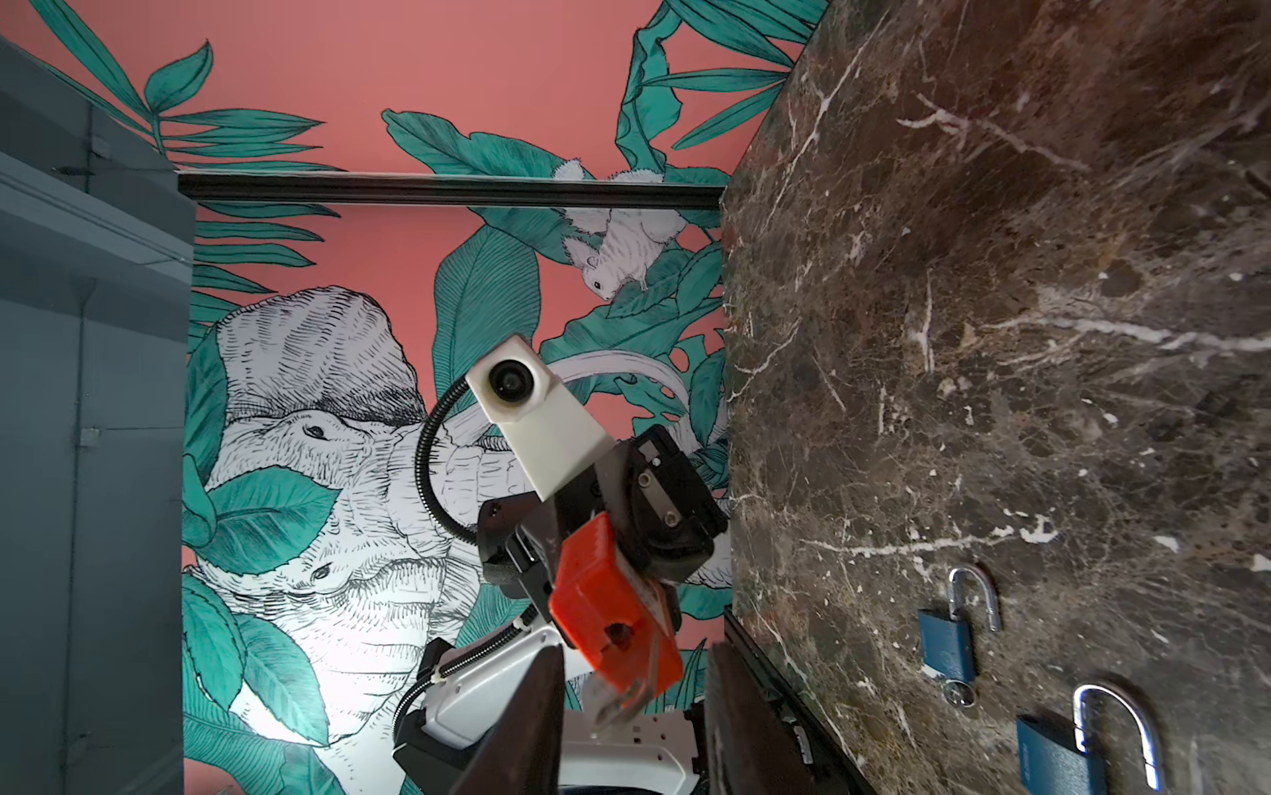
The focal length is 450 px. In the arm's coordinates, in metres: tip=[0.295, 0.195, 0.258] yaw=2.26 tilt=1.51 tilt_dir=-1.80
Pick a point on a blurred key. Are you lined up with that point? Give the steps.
Blurred key: pixel (623, 694)
Spot straight below the gripper: right of the picture
Gap right in the picture ≈ -0.033 m
Gap up in the picture ≈ -0.008 m
Picture right, in the arm's axes = (cos(yaw), sin(yaw)) = (cos(2.26), sin(2.26)) = (-0.636, 0.772)
Picture up, in the arm's axes = (-sin(yaw), cos(yaw)) = (-0.772, -0.636)
Move = gap right × picture right + gap up × picture up = -0.033 × (-0.636, 0.772) + (-0.008) × (-0.772, -0.636) = (0.027, -0.020) m
Goal = tip + move = (0.295, 0.195) + (0.027, -0.020) = (0.322, 0.175) m
Distance to move = √(0.027² + (-0.020)²) = 0.034 m
Lined up (within 0.02 m)? 0.034 ≥ 0.02, so no
